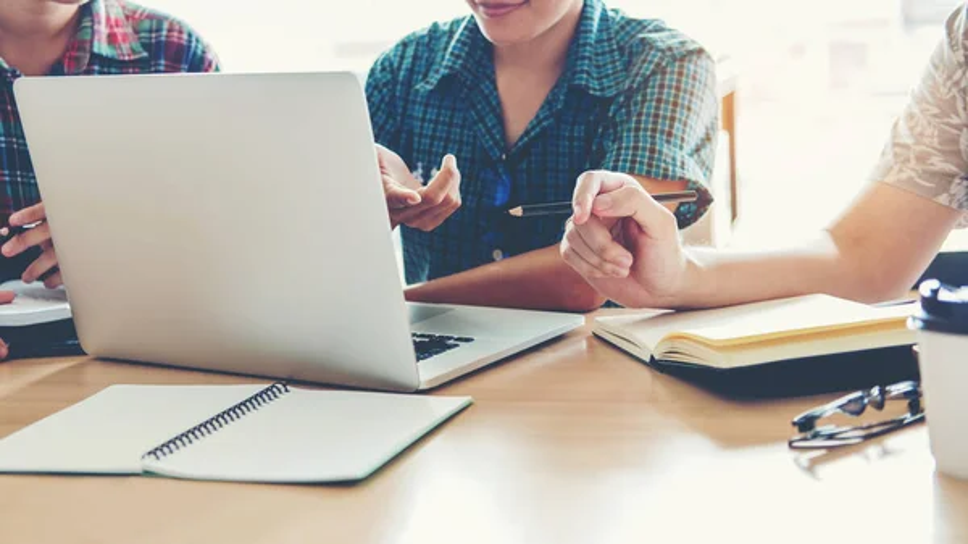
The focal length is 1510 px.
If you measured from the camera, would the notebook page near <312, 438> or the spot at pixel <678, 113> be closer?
It looks like the notebook page near <312, 438> is nearer.
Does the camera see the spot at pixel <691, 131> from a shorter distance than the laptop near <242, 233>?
No
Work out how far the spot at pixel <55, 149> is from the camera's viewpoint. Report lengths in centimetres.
Estimated at 118.1 centimetres.
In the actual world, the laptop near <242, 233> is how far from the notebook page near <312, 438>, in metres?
Around 0.182 metres, point to point.
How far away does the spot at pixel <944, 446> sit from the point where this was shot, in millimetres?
Roughly 880 millimetres.
